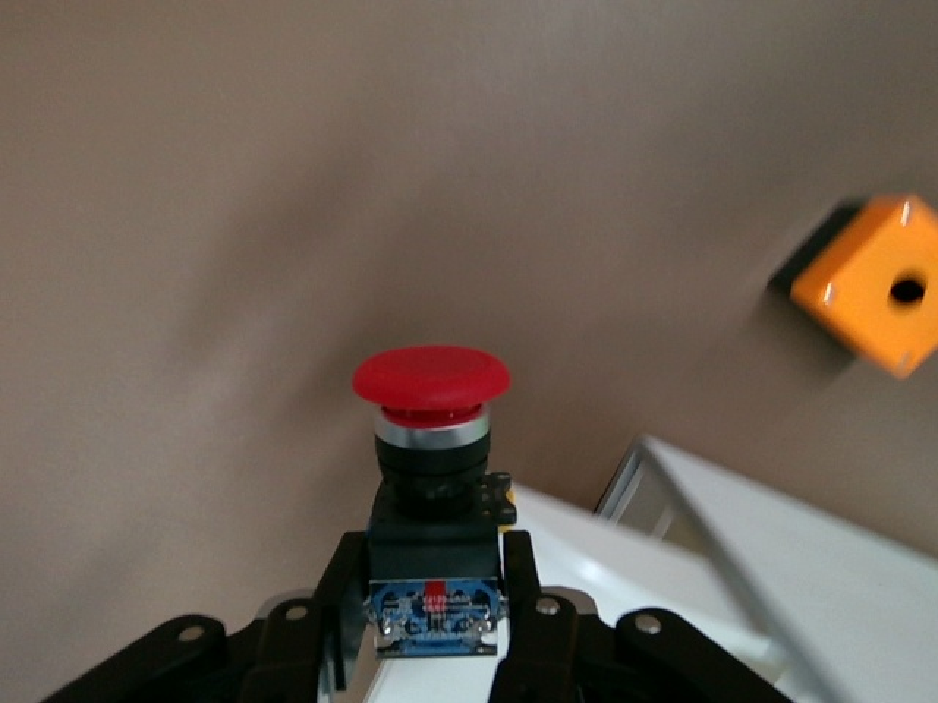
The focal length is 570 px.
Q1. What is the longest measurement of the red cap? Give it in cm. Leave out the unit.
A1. 3.7

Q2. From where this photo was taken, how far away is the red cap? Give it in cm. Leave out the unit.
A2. 13.0

